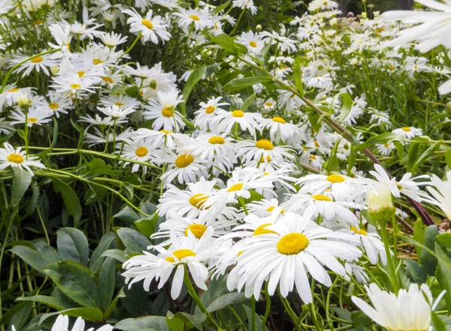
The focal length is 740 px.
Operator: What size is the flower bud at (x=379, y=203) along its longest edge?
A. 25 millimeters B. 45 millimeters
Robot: A.
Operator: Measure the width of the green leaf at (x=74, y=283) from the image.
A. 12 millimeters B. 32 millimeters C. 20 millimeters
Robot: B.
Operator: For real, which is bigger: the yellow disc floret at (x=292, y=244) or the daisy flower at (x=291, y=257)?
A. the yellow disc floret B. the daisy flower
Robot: B.
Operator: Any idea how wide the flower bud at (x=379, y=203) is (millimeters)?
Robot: 16 millimeters
